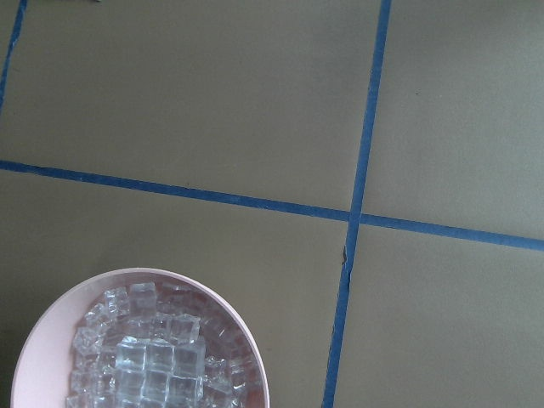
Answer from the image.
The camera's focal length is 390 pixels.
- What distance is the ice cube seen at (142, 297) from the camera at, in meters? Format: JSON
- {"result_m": 0.350}
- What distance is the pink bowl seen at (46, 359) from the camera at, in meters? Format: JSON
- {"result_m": 0.332}
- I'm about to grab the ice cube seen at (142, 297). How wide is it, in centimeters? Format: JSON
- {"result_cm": 2.3}
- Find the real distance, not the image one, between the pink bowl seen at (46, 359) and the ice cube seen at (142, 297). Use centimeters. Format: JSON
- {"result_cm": 9.2}
